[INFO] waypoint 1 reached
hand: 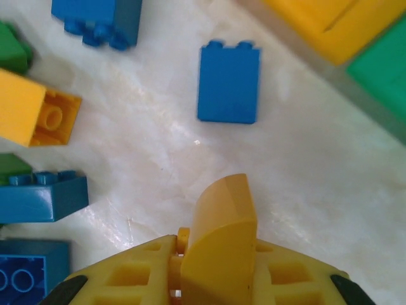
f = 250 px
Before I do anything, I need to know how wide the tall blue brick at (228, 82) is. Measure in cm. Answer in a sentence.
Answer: That'd be about 3.1 cm.
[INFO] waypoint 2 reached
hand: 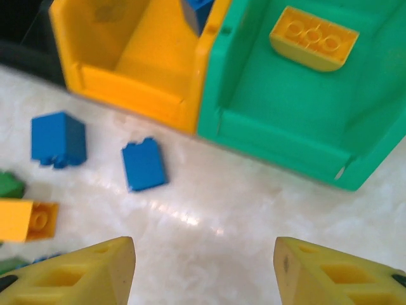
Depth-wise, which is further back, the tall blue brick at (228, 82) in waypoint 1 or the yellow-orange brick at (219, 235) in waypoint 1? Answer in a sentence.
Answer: The tall blue brick is further.
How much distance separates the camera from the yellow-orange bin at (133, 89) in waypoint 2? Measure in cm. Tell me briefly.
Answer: Approximately 19.3 cm.
